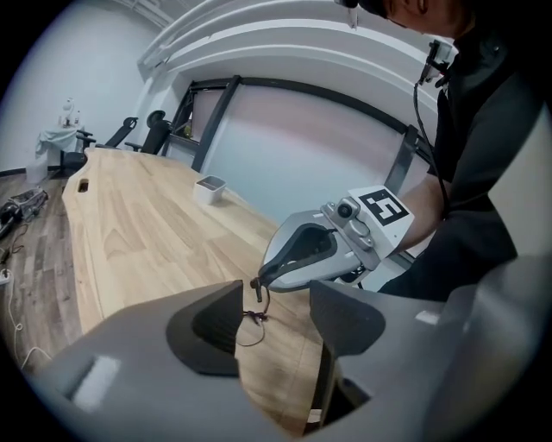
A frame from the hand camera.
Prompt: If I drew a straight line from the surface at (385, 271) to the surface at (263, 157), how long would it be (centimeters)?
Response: 143.7 cm

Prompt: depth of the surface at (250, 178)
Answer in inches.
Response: 46.2 in

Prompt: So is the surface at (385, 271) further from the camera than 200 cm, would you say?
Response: No

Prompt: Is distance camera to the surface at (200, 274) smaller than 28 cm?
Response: Yes

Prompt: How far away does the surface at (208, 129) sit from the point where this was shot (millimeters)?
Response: 1151 mm

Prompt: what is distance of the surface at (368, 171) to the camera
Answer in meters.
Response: 0.816 m

